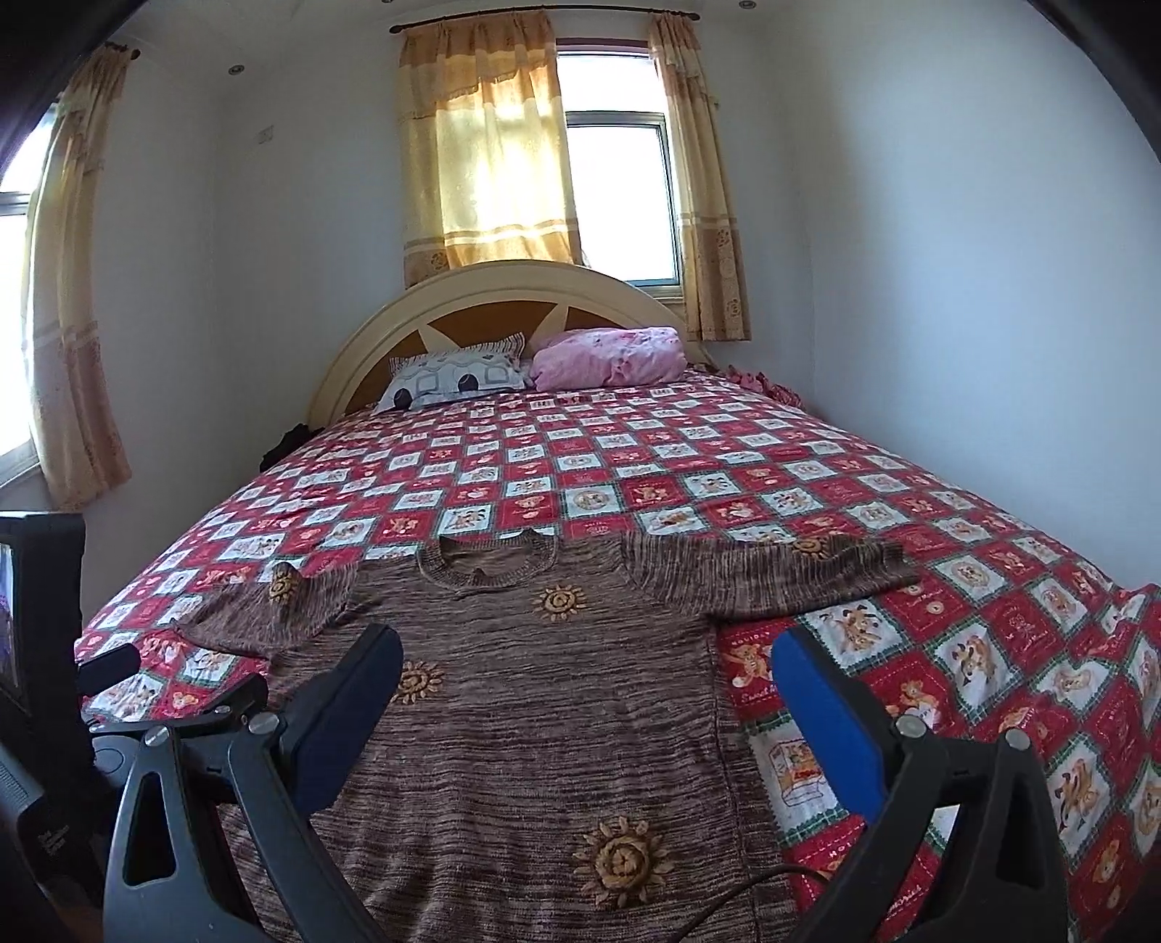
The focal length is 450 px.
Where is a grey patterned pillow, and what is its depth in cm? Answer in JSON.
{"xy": [457, 374], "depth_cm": 160.3}
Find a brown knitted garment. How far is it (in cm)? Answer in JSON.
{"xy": [554, 777], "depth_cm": 24.4}
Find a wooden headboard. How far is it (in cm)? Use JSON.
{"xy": [481, 302], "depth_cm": 176.1}
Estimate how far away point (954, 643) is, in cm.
27.2
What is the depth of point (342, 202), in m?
1.530
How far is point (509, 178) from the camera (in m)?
1.588
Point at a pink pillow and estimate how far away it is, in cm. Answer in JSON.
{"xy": [590, 358], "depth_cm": 153.8}
